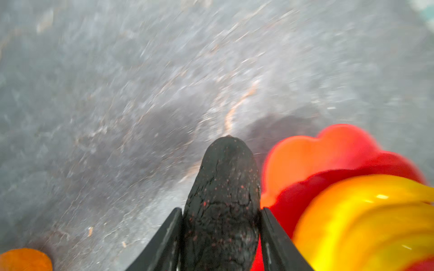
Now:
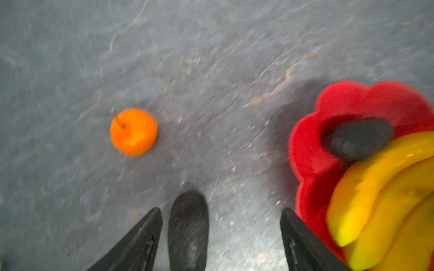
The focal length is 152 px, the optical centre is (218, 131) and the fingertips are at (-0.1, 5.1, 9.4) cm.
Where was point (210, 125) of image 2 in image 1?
[138, 224]
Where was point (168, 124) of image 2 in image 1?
[72, 244]
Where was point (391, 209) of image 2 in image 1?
out of view
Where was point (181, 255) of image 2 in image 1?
out of view
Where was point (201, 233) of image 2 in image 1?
out of view
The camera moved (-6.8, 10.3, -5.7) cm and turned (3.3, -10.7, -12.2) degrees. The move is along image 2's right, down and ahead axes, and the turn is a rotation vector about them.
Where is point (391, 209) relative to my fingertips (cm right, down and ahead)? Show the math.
Match in image 1: out of view, so can't triangulate
Depth by eye: about 18.1 cm
Right of the camera: about 20.7 cm
Down from the camera: about 8.8 cm
From the fingertips = (right, down, depth) - fingertips = (20.7, 8.8, 18.1) - (-0.1, 5.1, 9.4) = (20.8, 3.7, 8.7) cm
Between the fingers? no
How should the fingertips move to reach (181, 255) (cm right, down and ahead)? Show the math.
Match in image 1: out of view, so can't triangulate
Depth by eye: about 16.2 cm
Right of the camera: about -4.0 cm
Down from the camera: about 12.4 cm
From the fingertips = (right, down, depth) - fingertips = (-4.0, 12.4, 16.2) - (-0.1, 5.1, 9.4) = (-3.9, 7.3, 6.8) cm
Between the fingers? no
